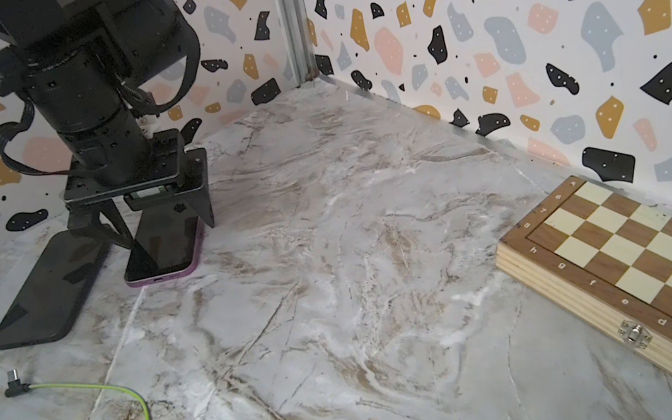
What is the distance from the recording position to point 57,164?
62.8 centimetres

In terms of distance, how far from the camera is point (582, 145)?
471mm

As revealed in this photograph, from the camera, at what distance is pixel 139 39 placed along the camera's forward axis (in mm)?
360

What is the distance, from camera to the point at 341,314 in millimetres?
367

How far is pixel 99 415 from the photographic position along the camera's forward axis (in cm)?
33.6

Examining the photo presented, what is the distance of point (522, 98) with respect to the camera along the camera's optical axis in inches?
19.89

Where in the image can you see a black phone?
(50, 291)

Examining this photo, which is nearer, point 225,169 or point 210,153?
point 225,169

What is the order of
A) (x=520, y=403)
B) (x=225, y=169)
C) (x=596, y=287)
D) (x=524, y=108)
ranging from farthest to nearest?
(x=225, y=169) → (x=524, y=108) → (x=596, y=287) → (x=520, y=403)

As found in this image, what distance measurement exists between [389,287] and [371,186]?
14.9cm

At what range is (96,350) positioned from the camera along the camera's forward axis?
388 millimetres

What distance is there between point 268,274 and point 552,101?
361 millimetres

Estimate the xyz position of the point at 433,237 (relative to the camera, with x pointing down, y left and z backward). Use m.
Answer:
(0.027, -0.099, -0.419)

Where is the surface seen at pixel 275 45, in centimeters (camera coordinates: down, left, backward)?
(-25.5, 9.8, -77.1)

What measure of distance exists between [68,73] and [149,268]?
185mm

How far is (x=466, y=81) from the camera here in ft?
1.831

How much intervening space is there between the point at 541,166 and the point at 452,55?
0.181 metres

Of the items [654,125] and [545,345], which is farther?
[654,125]
